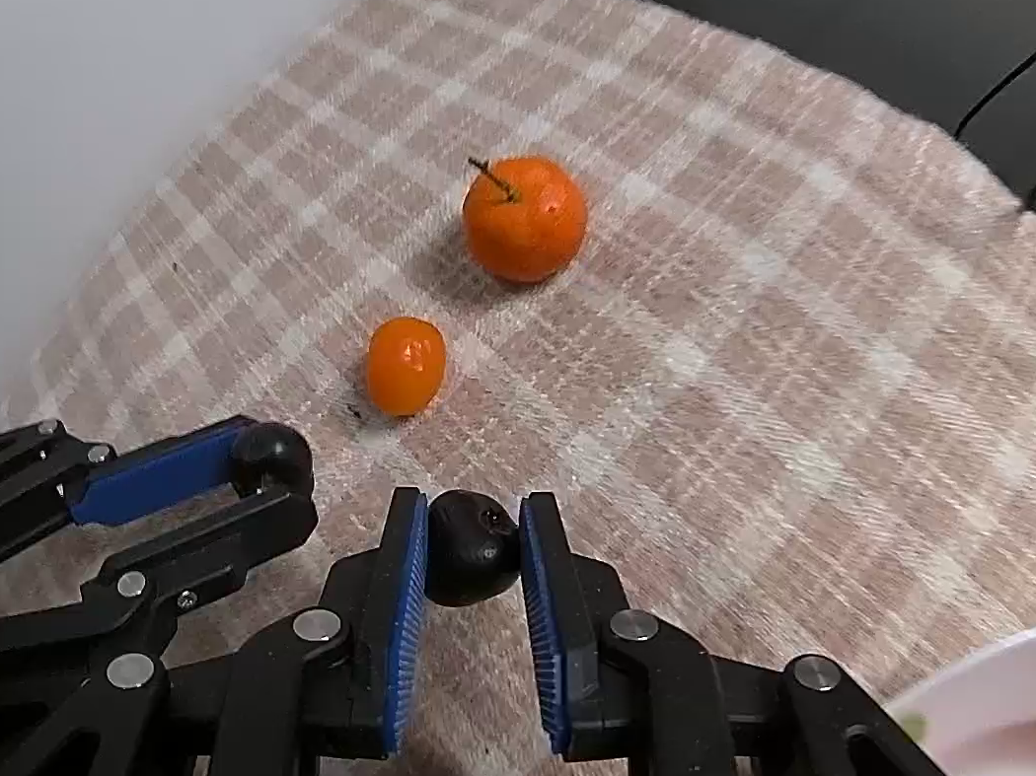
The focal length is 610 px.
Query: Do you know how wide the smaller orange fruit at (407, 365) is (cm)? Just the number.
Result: 2.4
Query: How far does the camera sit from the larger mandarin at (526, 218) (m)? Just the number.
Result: 0.164
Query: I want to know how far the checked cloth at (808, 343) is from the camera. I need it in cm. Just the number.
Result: 14.7
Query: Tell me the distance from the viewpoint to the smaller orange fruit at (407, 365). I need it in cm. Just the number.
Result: 17.0
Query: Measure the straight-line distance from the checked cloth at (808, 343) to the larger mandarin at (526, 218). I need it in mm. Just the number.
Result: 86
